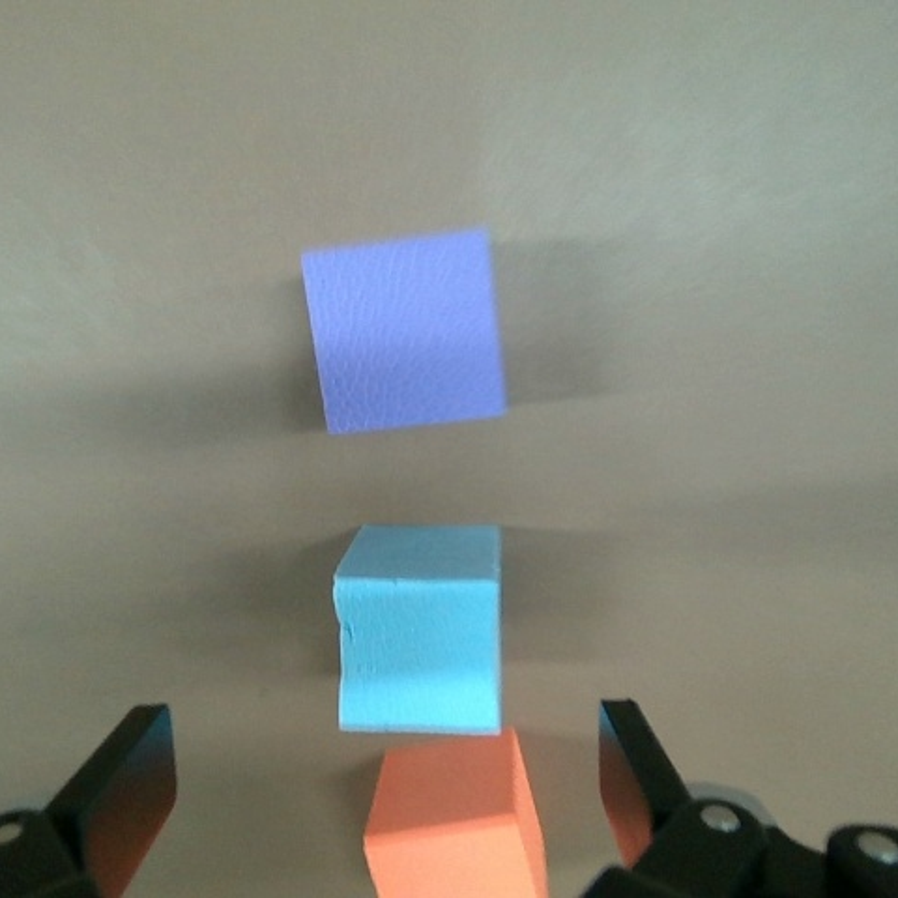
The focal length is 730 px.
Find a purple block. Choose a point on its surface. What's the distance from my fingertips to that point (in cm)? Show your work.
Where the fingertips would meet: pixel (387, 715), depth: about 16.4 cm
Purple block: pixel (403, 309), depth: about 23.3 cm
Forward = object depth - fingertip depth = 23.3 - 16.4 = 6.9 cm
Right of the fingertips: about 0.1 cm
Down from the fingertips: about -10.5 cm
Total distance = sqrt(forward^2 + right^2 + down^2) = sqrt(6.9^2 + 0.1^2 + (-10.5)^2) = 12.6 cm
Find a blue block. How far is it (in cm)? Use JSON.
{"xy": [416, 588], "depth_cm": 25.1}
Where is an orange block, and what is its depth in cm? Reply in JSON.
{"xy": [453, 831], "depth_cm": 28.2}
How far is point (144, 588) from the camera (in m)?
0.33
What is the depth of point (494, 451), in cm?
30.6
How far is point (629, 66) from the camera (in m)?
0.27
